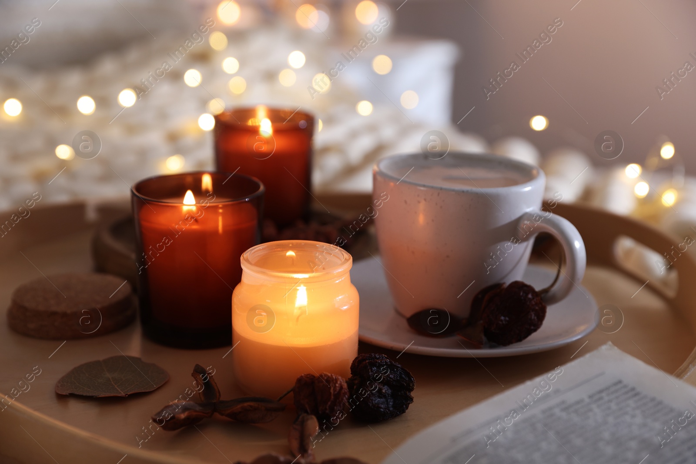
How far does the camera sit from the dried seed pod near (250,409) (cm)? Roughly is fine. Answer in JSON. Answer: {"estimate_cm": 48}
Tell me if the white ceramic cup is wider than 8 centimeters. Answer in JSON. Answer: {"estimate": true}
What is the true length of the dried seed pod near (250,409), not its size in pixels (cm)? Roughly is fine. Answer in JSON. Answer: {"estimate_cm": 3}
